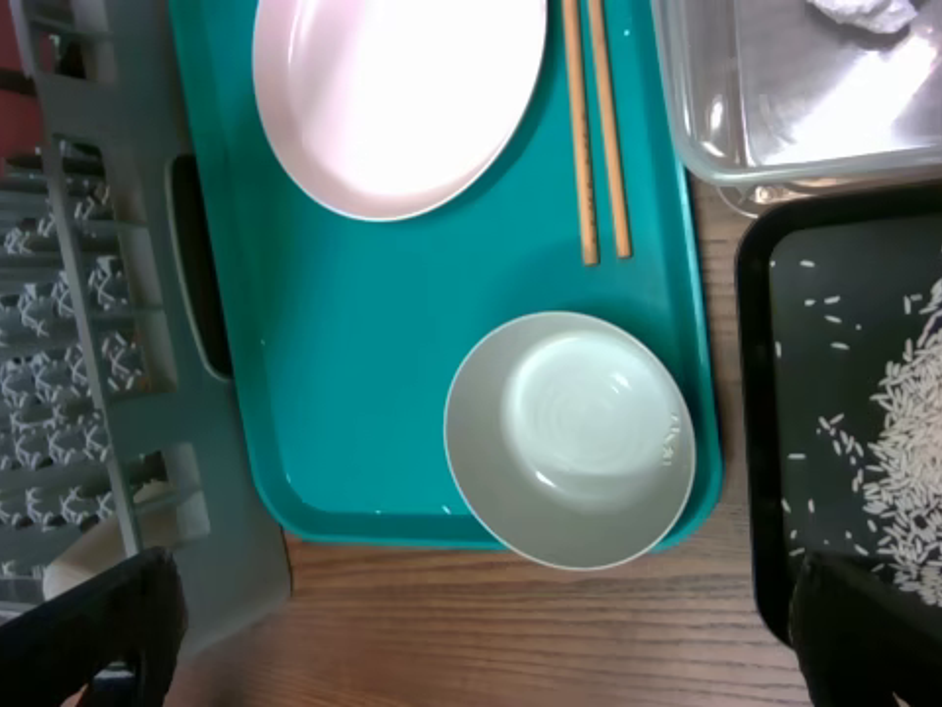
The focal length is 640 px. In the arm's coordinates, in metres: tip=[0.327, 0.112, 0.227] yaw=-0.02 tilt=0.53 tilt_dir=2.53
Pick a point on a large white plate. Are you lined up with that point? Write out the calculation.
Large white plate: at (393, 77)
Spot straight below the gripper: (698, 365)
Error right in the picture ~ -0.173 m
Error up in the picture ~ 0.148 m
Picture right, in the arm's axes = (cos(yaw), sin(yaw)) = (cos(-0.02), sin(-0.02)) = (1.000, -0.020)
Picture up, in the arm's axes = (-sin(yaw), cos(yaw)) = (0.020, 1.000)
Move = error right * picture right + error up * picture up = -0.173 * (1.000, -0.020) + 0.148 * (0.020, 1.000) = (-0.170, 0.151) m
Target = tip + move = (0.327, 0.112) + (-0.170, 0.151) = (0.157, 0.263) m
Distance to move = sqrt((-0.170)**2 + 0.151**2) = 0.227 m
Lined up (within 0.02 m)? 0.227 >= 0.02, so no
